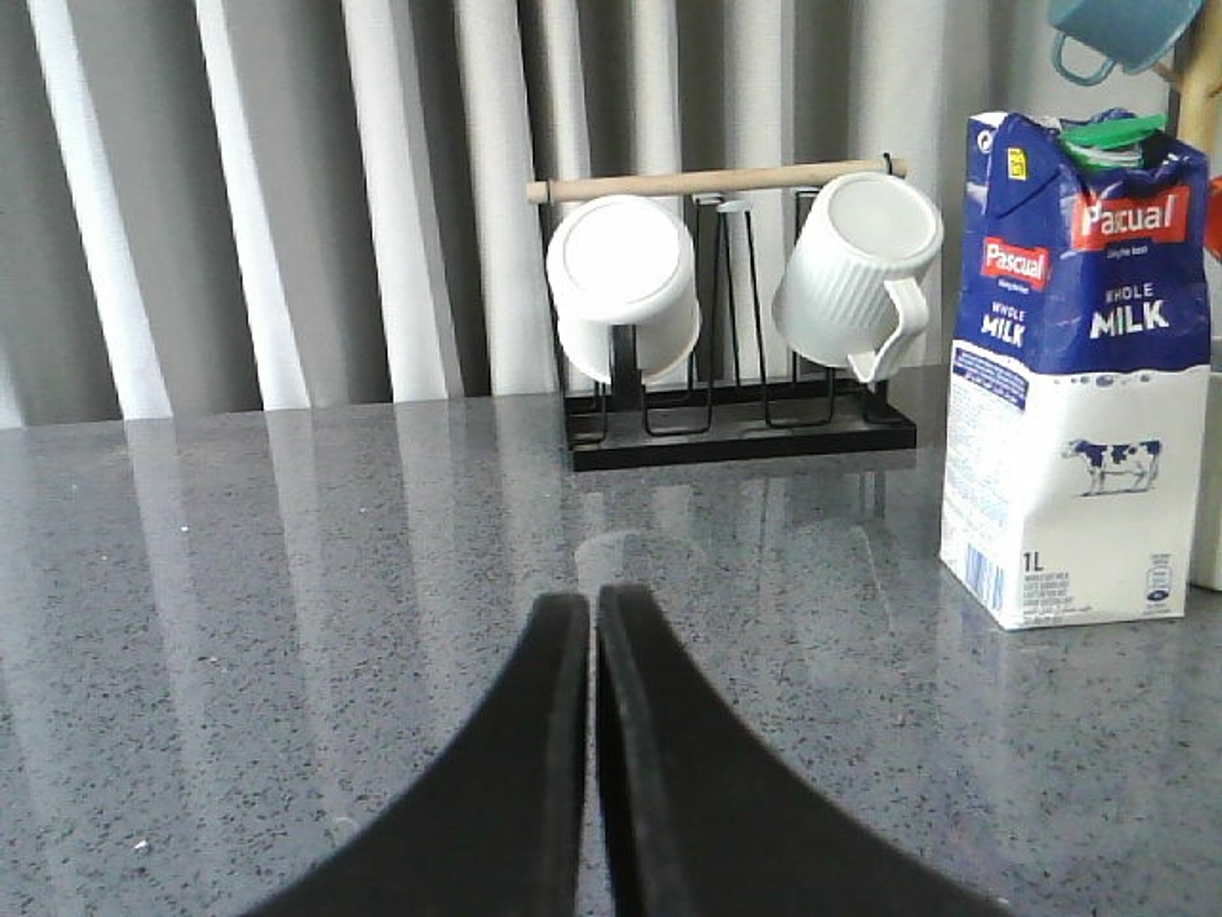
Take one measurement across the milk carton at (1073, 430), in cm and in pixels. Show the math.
True span ≈ 17.8 cm
Opposite edges: (1059, 624), (1094, 172)
Span in the image = √((1094 - 1059)² + (624 - 172)²) = 453 px
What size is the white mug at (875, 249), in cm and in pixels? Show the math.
True span ≈ 11.9 cm
Opposite edges: (827, 366), (904, 181)
Span in the image = √((904 - 827)² + (366 - 181)²) = 200 px
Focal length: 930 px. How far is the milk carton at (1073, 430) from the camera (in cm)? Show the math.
Depth = focal length · true span / span in the image = 930 · 17.8 / 453 = 36.5 cm
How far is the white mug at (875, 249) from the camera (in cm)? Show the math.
Depth = focal length · true span / span in the image = 930 · 11.9 / 200 = 55.3 cm
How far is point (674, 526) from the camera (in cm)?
50.5
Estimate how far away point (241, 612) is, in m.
0.444
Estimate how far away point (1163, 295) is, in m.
0.340
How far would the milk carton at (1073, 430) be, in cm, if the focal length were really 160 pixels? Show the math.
Depth = focal length · true span / span in the image = 160 · 17.8 / 453 = 6.3 cm
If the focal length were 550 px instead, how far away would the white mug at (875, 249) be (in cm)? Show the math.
Depth = focal length · true span / span in the image = 550 · 11.9 / 200 = 32.7 cm
